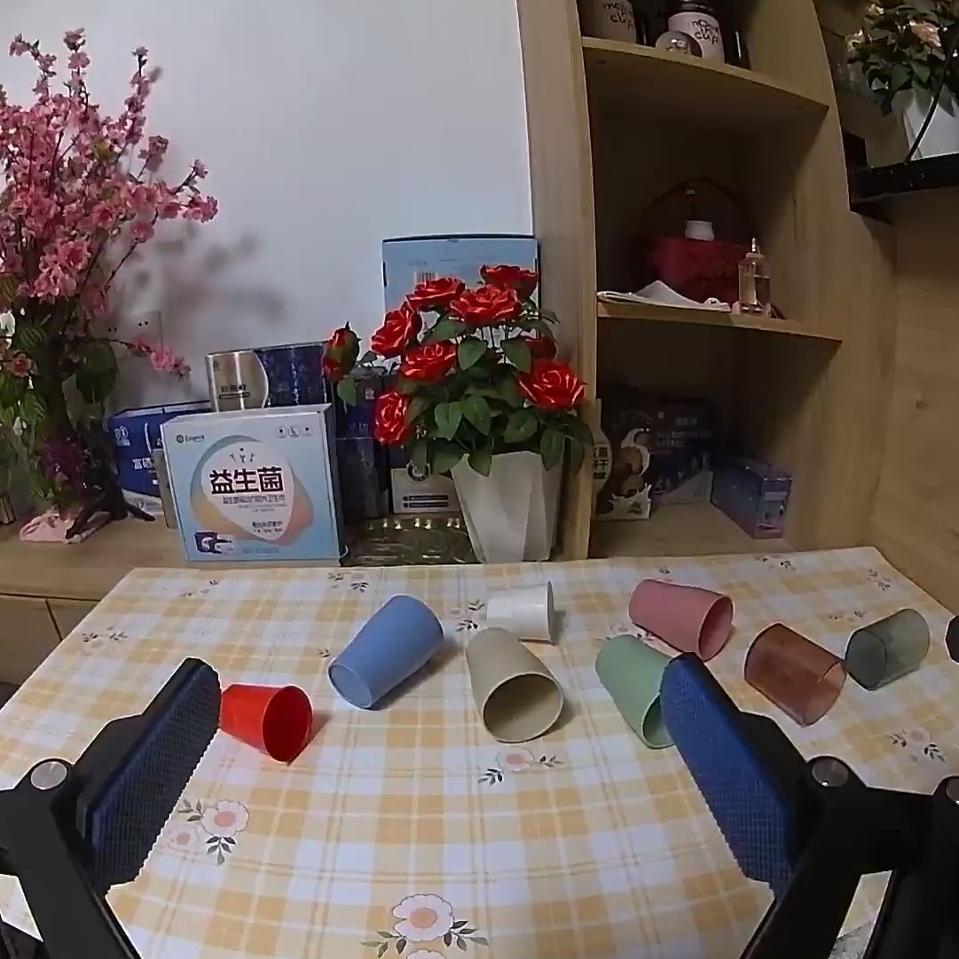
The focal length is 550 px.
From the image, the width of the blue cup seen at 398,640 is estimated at 63 millimeters.
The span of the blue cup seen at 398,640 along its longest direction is 116 millimeters.
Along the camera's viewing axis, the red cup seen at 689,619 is 498 millimeters out.
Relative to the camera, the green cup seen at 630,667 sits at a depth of 433 millimeters.
